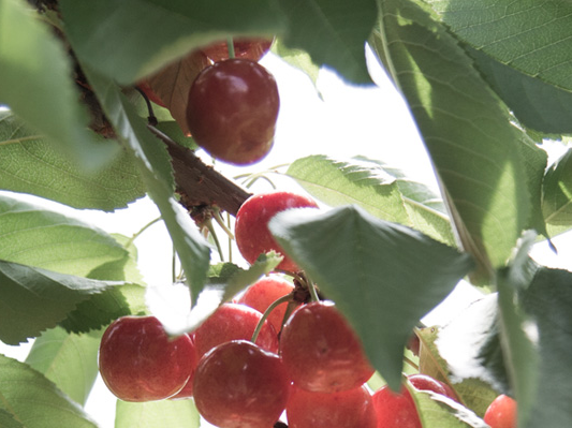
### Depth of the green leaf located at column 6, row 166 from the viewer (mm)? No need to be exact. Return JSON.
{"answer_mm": 353}

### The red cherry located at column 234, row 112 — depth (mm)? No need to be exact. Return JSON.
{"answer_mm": 275}

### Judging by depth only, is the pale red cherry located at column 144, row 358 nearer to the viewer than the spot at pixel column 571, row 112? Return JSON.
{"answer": false}

